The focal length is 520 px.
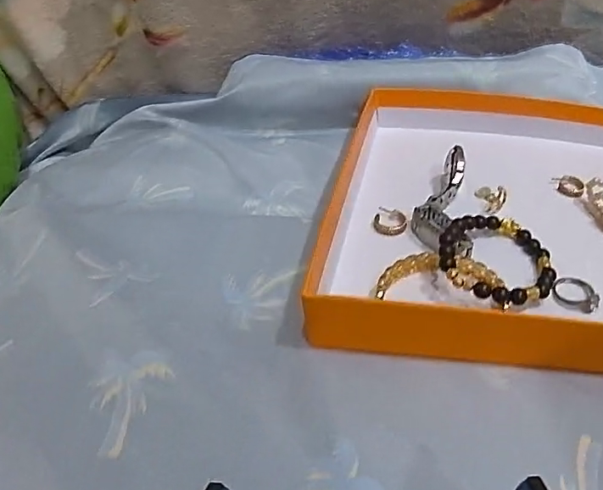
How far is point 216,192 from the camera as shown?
336 millimetres

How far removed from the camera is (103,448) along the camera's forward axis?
17.5 centimetres

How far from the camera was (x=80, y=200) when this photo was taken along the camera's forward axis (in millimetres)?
340

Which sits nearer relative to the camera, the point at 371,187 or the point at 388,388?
the point at 388,388

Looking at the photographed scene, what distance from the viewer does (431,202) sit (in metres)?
0.270

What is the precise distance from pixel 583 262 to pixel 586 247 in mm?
13

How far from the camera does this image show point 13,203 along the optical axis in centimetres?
36.3

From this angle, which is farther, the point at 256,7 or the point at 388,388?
the point at 256,7

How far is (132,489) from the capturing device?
15.9 cm

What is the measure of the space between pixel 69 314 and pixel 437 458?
18.5cm

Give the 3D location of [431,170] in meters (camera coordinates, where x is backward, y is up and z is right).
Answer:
(-0.312, 0.047, 0.078)

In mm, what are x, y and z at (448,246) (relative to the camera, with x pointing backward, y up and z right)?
(-230, 0, 66)

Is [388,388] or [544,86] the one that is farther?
[544,86]

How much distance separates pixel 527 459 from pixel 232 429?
0.105 meters

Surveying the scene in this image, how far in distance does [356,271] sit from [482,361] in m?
0.078

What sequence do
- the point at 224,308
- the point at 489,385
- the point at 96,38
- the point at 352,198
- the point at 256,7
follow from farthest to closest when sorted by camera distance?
1. the point at 96,38
2. the point at 256,7
3. the point at 352,198
4. the point at 224,308
5. the point at 489,385

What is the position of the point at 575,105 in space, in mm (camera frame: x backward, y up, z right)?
(-311, 102, 178)

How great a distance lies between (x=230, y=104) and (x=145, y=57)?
0.385 ft

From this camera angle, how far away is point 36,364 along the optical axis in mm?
216

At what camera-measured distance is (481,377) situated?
0.190 metres

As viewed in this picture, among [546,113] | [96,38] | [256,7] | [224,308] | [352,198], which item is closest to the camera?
[224,308]

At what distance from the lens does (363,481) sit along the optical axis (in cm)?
15.5

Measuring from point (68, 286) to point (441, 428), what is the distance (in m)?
0.200
